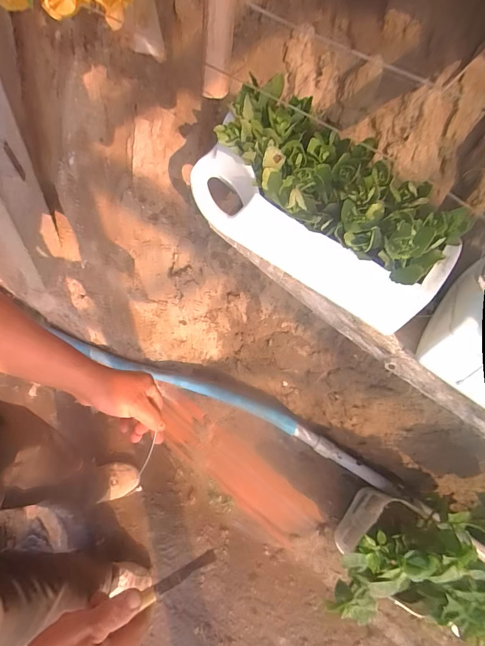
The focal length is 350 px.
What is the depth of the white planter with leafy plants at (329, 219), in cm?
49.0
